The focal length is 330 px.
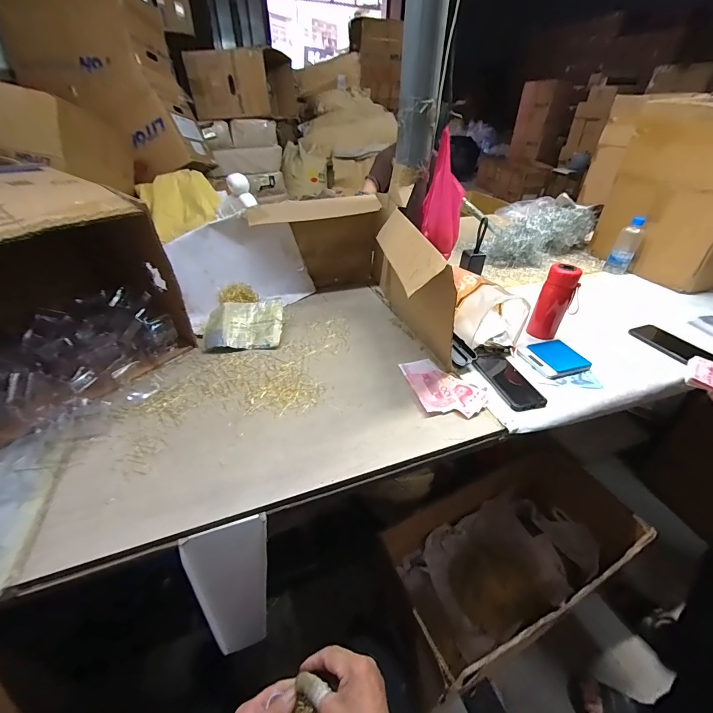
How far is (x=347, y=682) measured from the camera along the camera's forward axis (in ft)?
1.130

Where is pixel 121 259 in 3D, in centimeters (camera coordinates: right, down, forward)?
(-50.7, -20.9, 71.8)

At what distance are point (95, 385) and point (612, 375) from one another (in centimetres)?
108.1

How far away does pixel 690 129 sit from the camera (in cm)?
96.6

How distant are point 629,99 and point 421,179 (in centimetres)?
153.4

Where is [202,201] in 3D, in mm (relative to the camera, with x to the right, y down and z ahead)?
(-688, -692, 1492)

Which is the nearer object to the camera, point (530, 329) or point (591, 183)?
point (530, 329)

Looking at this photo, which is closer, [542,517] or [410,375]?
[410,375]

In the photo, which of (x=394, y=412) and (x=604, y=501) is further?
(x=604, y=501)

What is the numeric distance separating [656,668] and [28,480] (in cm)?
151.7

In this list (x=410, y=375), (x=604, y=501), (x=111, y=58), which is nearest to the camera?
(x=410, y=375)

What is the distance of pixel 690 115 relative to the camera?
95.6cm

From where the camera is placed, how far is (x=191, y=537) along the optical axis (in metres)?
0.467

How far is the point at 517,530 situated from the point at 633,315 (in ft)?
2.383

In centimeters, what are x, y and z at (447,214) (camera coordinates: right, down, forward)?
(24.4, -37.9, 89.3)

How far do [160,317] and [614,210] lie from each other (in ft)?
5.066

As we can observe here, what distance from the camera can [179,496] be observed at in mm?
503

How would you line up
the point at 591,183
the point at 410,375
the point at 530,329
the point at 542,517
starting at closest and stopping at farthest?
the point at 410,375
the point at 530,329
the point at 542,517
the point at 591,183

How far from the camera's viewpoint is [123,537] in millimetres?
454

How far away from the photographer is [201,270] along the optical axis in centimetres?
87.8

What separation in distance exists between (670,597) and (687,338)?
0.794 m

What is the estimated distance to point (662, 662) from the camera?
91.5cm

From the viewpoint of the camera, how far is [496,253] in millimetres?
1221
